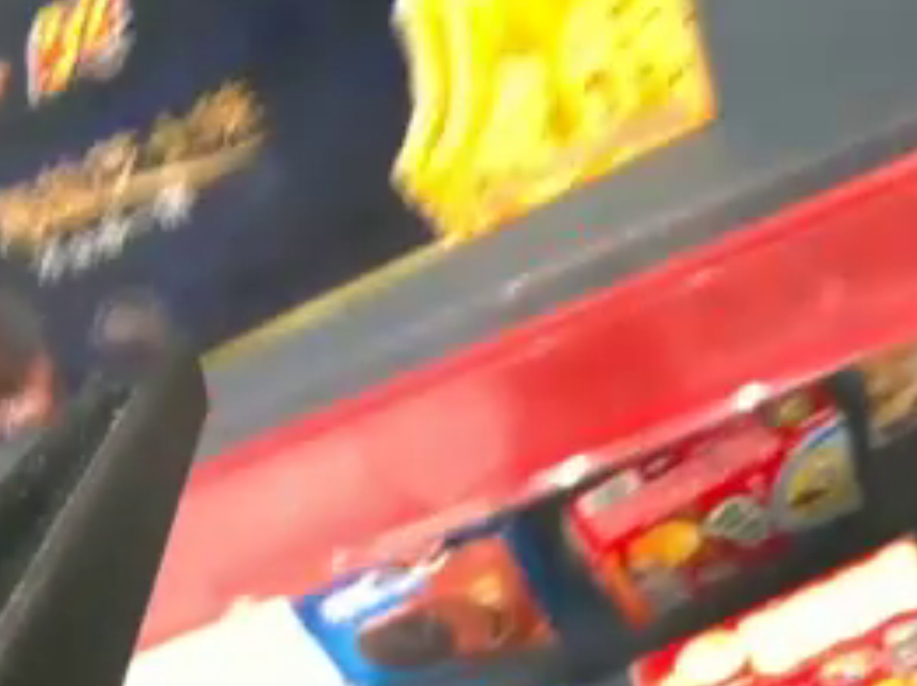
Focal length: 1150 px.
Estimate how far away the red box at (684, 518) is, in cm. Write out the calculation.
Physical span ≈ 14.8 cm
Opposite edges: (591, 566), (847, 437)
Span in pixels = sqrt((847 - 591)^2 + (566 - 437)^2) = 287 px
Distance from the camera = focal length * physical span / span in pixels = 1150 * 14.8 / 287 = 59.3 cm
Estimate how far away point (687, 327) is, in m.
0.25
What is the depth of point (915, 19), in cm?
26.1
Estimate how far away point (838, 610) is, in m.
0.53
